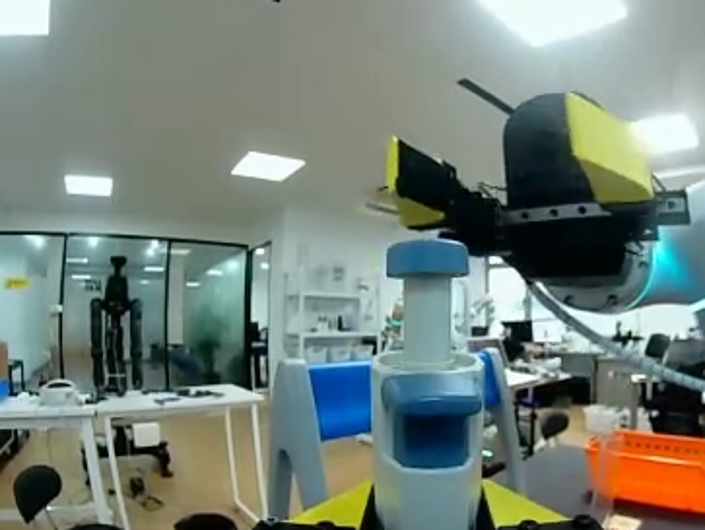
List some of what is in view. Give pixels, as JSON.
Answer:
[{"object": "pipette", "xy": [428, 408]}]

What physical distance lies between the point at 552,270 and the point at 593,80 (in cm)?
270.3

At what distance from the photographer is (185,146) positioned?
136.61 inches

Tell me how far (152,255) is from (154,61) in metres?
3.803

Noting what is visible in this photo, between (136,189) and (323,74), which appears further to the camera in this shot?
(136,189)

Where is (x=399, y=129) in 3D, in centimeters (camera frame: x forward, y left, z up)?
(321.1, -34.1, 110.9)

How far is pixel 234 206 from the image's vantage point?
207.12 inches

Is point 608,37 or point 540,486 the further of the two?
point 608,37

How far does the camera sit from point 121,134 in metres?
3.088

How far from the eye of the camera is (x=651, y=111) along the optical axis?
228.3 cm

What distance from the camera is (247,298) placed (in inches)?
243.91

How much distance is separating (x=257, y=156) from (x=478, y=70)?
2.156 meters

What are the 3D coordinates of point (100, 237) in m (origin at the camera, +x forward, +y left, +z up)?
(5.060, 3.591, 0.523)

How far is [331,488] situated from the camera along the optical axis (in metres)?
2.413

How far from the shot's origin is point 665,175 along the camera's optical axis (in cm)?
306.0

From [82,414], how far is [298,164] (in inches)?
120.69

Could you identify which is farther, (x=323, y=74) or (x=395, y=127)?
(x=395, y=127)

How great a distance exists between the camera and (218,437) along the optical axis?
3545 millimetres
